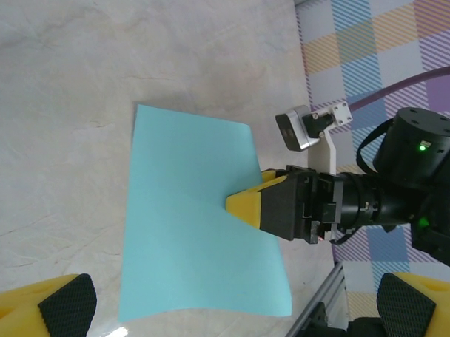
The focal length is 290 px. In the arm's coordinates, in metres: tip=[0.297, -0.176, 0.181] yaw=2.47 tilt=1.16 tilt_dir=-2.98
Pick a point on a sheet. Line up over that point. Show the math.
Sheet: pixel (189, 236)
Where the gripper would land: (12, 277)
Offset right in the picture ≈ 0.131 m
Offset up in the picture ≈ 0.034 m
Picture right, in the arm's axes = (cos(yaw), sin(yaw)) = (cos(2.47), sin(2.47)) = (-0.783, 0.622)
Picture up, in the arm's axes = (-sin(yaw), cos(yaw)) = (-0.622, -0.783)
Move = offset right × picture right + offset up × picture up = 0.131 × (-0.783, 0.622) + 0.034 × (-0.622, -0.783) = (-0.124, 0.055) m
Goal = tip + move = (0.297, -0.176) + (-0.124, 0.055) = (0.173, -0.121) m
Length of the move = √((-0.124)² + 0.055²) = 0.136 m
Lined up to begin with (within 0.02 m)? 0.136 ≥ 0.02, so no
